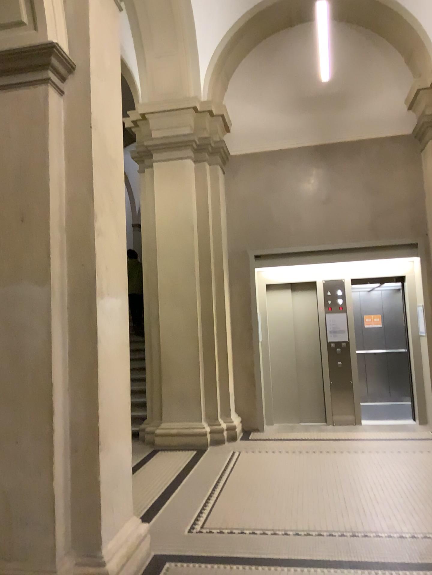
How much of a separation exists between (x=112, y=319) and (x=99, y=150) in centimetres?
109

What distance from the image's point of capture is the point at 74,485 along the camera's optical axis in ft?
9.07

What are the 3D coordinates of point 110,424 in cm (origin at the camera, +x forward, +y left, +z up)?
(301, 66, -90)

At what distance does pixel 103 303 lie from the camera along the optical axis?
9.84ft

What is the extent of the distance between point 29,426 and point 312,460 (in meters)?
3.28

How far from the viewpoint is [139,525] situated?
3.33 metres

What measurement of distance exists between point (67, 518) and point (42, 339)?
1.04 meters

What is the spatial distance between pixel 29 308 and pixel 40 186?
718mm

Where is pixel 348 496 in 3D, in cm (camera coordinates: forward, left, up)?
(411, -115, -185)

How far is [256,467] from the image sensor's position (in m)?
4.97

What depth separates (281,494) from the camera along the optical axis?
13.9 feet

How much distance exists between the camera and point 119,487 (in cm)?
301

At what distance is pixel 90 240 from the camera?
290 centimetres

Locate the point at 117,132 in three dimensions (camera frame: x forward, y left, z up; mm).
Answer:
(3381, 694, 1054)

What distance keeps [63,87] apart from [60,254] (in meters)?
1.01

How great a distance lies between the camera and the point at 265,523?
3654mm

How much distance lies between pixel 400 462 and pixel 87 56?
14.7 ft

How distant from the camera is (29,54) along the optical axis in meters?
2.84
